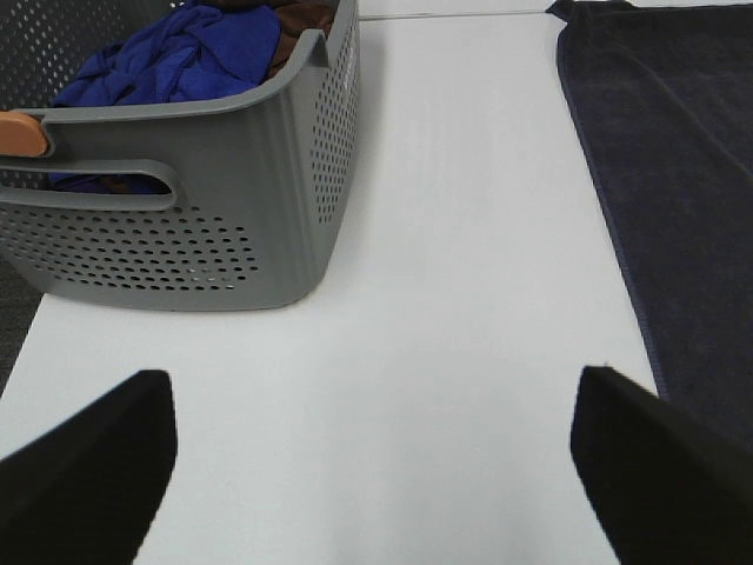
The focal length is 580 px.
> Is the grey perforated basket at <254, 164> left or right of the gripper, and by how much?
Close to 2.4 inches to the left.
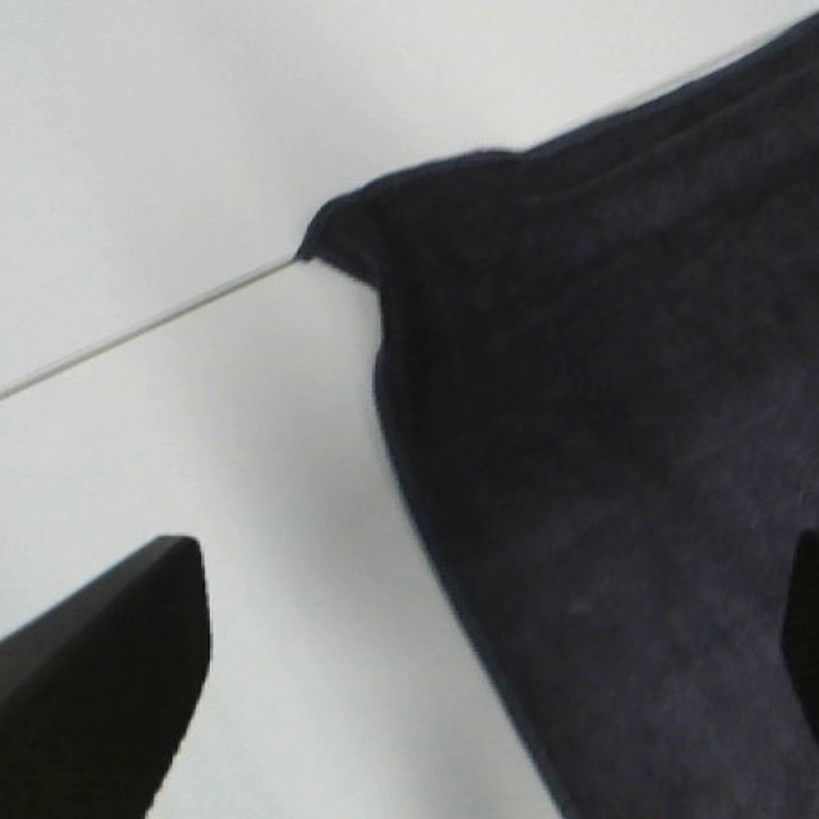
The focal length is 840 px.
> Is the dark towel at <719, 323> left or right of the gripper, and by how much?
Close to 3.6 inches to the right.
